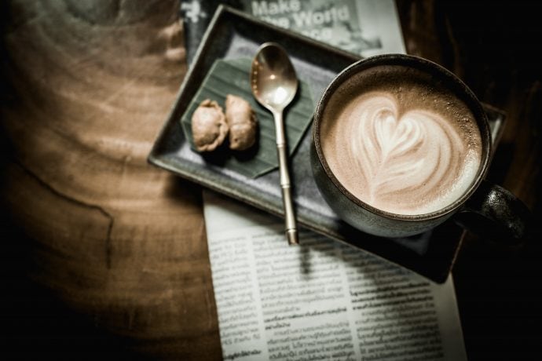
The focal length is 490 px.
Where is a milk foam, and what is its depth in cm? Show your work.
Position in the image: (404, 150)
Opposite edges: (322, 139), (479, 161)
Apparent size = √((479 - 322)² + (161 - 139)²) = 159 px
True size ≈ 8.5 cm
Depth = focal length × true size / apparent size = 490 × 8.5 / 159 = 26.2 cm
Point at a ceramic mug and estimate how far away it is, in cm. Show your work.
Position in the image: (407, 151)
Opposite edges: (324, 92), (523, 233)
Apparent size = √((523 - 324)² + (233 - 92)²) = 244 px
True size ≈ 13.0 cm
Depth = focal length × true size / apparent size = 490 × 13.0 / 244 = 26.1 cm
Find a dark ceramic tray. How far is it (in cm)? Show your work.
Position in the image: (305, 194)
Opposite edges: (195, 62), (444, 278)
Apparent size = √((444 - 195)² + (278 - 62)²) = 330 px
True size ≈ 21.3 cm
Depth = focal length × true size / apparent size = 490 × 21.3 / 330 = 31.6 cm
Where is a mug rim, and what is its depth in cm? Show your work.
Position in the image: (426, 69)
Opposite edges: (327, 86), (487, 169)
Apparent size = √((487 - 327)² + (169 - 86)²) = 180 px
True size ≈ 9.4 cm
Depth = focal length × true size / apparent size = 490 × 9.4 / 180 = 25.6 cm
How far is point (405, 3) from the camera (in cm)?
35.0
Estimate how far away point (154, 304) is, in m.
0.330
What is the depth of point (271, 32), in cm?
32.9
